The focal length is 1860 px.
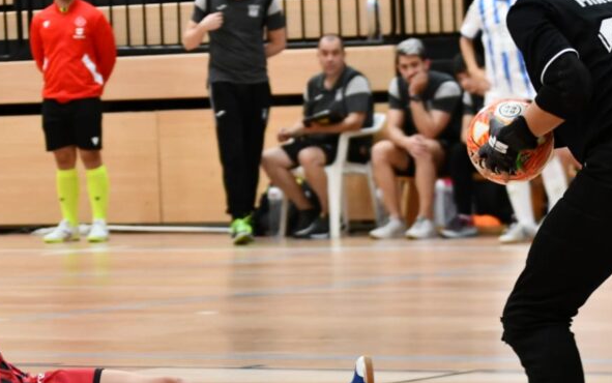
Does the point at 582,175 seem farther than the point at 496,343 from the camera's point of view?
No

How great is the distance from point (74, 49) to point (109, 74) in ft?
1.23

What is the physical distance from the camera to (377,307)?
9.32 metres

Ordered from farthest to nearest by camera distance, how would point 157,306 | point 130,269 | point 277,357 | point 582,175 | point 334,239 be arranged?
point 334,239
point 130,269
point 157,306
point 277,357
point 582,175

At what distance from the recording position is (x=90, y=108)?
15.9m

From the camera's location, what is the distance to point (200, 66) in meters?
17.1

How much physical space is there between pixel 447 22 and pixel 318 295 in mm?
7041

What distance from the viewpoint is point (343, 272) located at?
11710 millimetres

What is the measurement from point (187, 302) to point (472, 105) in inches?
236

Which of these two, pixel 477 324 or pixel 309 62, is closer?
pixel 477 324

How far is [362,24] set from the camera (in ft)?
55.5

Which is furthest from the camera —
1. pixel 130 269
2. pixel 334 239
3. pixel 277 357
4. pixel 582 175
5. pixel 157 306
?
pixel 334 239

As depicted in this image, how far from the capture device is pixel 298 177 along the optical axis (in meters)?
16.2

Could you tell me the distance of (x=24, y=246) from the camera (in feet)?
51.8

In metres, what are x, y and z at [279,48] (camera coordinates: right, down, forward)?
(-0.22, -1.18, 15.37)

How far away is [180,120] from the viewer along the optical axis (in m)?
17.3

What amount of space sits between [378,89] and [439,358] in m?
9.32

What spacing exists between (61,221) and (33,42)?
197 cm

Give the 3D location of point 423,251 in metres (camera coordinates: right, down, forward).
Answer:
(0.84, 0.43, 13.44)

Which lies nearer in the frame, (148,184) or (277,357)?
(277,357)

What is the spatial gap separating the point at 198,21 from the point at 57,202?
3402mm

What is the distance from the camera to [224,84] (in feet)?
50.1

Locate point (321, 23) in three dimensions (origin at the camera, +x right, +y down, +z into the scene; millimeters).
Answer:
(142, -1542, 17072)
